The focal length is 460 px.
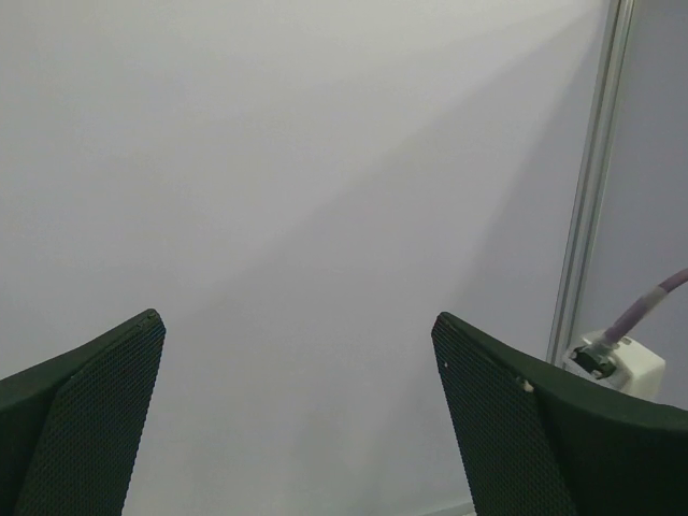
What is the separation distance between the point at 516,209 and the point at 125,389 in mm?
784

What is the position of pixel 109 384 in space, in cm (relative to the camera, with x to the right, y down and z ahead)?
(-5.4, 2.9, 10.1)

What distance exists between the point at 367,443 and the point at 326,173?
44.1cm

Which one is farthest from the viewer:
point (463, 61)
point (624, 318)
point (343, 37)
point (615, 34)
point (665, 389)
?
point (615, 34)

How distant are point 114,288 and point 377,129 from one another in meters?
0.409

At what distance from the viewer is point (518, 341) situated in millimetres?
874

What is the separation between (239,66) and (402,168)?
271 mm

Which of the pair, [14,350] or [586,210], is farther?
[586,210]

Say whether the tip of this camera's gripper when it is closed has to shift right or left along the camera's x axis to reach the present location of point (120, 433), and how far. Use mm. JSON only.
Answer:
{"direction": "left", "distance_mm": 40}

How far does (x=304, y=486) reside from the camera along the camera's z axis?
28.27 inches

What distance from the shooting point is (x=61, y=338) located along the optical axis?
0.519 m

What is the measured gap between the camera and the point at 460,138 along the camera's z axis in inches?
28.57

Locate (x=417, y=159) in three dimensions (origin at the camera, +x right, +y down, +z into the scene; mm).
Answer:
(107, -146, 698)

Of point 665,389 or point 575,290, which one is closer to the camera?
point 665,389

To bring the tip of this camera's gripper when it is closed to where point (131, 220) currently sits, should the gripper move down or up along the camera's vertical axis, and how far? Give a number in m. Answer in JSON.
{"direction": "up", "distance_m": 0.064}

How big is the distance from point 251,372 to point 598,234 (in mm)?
654

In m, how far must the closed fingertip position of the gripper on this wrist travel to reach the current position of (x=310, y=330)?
0.530

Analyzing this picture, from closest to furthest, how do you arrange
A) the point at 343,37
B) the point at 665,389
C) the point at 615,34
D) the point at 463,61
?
the point at 343,37 → the point at 463,61 → the point at 665,389 → the point at 615,34

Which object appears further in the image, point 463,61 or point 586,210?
point 586,210

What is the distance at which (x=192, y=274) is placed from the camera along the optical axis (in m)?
0.577

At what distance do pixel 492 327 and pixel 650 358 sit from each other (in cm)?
52.7

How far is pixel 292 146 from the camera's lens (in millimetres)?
605

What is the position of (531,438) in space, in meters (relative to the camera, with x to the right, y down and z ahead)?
(0.036, 0.034, 0.091)

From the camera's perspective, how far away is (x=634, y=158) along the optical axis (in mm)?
805

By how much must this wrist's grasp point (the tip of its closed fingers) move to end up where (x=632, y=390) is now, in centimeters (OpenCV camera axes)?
(19.5, 6.3, 15.4)

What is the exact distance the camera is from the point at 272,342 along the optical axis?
0.646 m

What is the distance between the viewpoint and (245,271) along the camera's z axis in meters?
0.608
